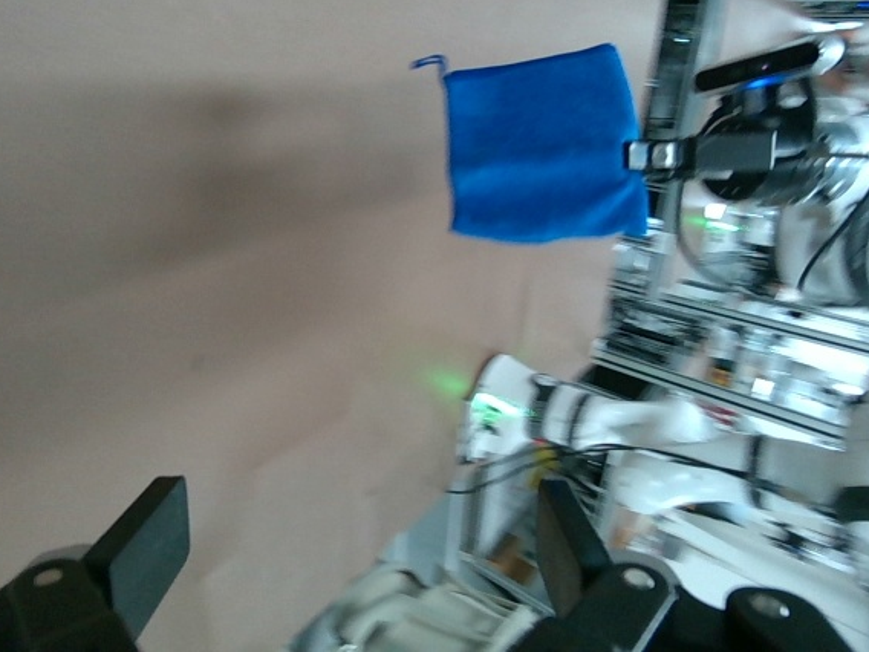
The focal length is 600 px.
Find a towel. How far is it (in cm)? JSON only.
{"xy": [542, 127], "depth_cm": 45.8}
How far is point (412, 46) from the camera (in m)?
0.765
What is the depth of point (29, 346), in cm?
48.1
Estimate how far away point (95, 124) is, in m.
0.477
